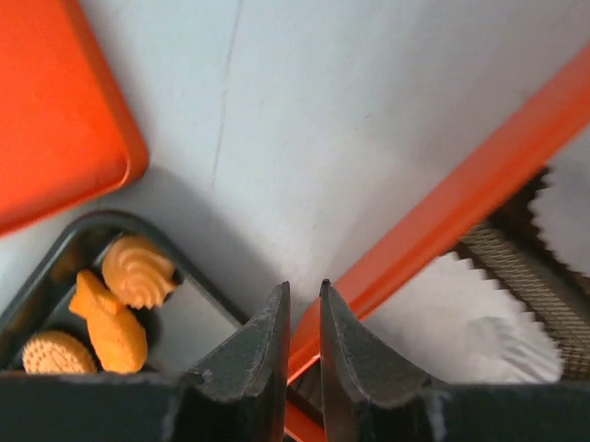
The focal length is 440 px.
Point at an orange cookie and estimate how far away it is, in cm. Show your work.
Location: (137, 271)
Opposite edges: (111, 247), (164, 298)
Span in the image = √((164 - 111)² + (298 - 247)²) = 74 px
Physical span ≈ 3.8 cm
Depth = focal length · physical span / span in the image = 440 · 3.8 / 74 = 22.6 cm
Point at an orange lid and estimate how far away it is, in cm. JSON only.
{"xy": [10, 138], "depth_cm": 22.5}
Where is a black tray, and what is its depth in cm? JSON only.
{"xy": [196, 319], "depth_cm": 24.2}
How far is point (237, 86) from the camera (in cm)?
18.8
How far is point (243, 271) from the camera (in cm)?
22.3
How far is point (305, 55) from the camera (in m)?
0.18
